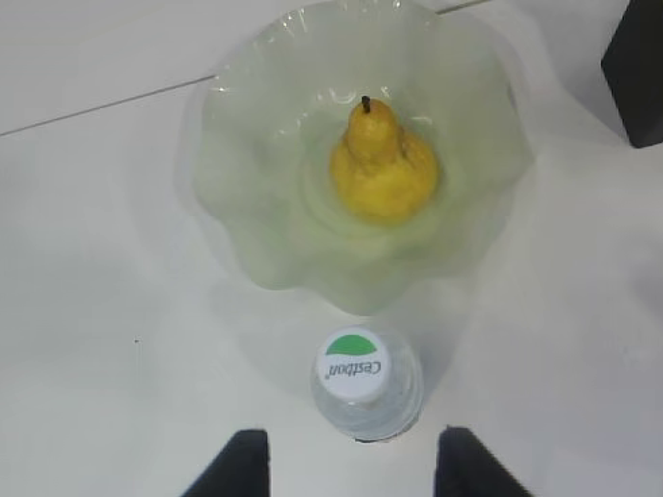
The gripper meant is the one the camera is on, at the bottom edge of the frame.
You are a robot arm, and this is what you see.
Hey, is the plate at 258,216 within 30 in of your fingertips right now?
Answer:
Yes.
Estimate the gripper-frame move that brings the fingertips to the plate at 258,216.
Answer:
Left by 2.3 in; down by 1.4 in; forward by 13.6 in.
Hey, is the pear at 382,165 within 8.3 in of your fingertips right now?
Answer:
No.
